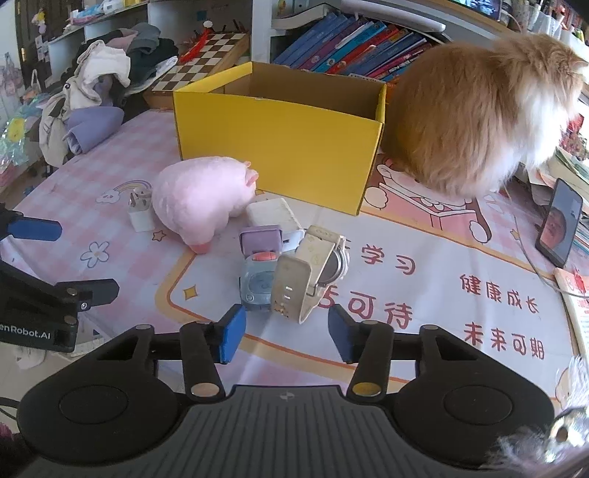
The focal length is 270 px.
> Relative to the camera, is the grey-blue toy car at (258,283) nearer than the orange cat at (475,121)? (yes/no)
Yes
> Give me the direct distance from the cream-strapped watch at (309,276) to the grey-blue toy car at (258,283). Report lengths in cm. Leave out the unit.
5.2
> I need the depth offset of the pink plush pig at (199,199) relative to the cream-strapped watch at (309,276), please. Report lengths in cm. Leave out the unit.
7.3
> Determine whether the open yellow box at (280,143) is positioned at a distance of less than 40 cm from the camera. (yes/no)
Yes
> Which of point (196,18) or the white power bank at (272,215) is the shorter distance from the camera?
white power bank at (272,215)
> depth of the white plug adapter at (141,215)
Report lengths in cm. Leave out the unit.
25.6
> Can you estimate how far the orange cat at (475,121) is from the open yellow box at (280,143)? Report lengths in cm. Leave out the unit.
27.6
